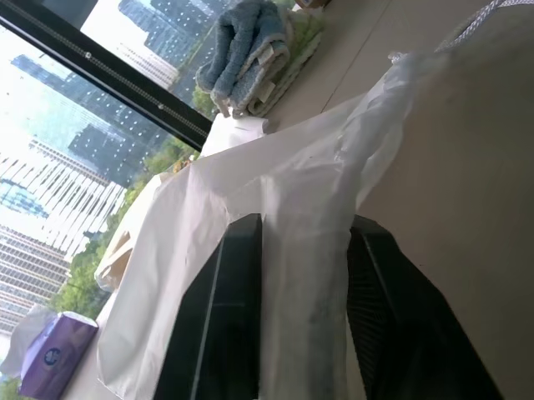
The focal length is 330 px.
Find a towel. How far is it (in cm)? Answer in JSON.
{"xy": [251, 47], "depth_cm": 39.3}
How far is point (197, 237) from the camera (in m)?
0.143
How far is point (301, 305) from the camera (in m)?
0.071
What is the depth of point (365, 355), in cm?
6.8
